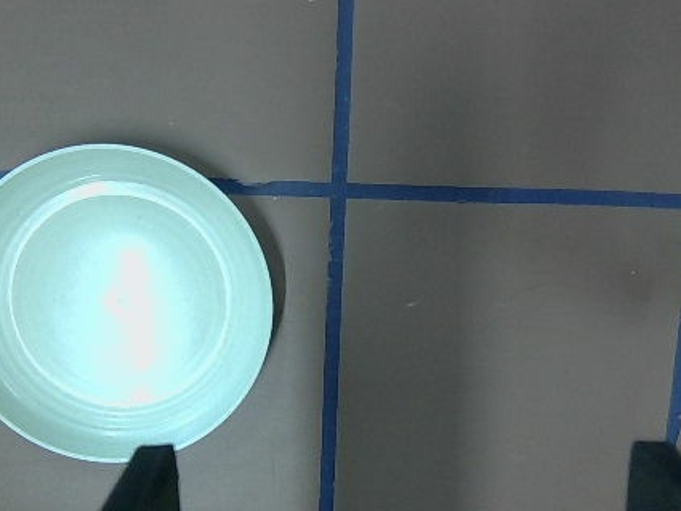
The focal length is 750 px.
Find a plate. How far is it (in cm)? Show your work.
Position in the image: (108, 305)
Opposite edges: (108, 144), (108, 460)
Size in pixels = 460 - 144 = 316 px
Physical size ≈ 19.6 cm
Distance = focal length × physical size / size in pixels = 750 × 19.6 / 316 = 46.5 cm
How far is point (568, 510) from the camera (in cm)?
52.1
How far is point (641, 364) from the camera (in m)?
0.507
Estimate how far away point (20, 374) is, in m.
0.468
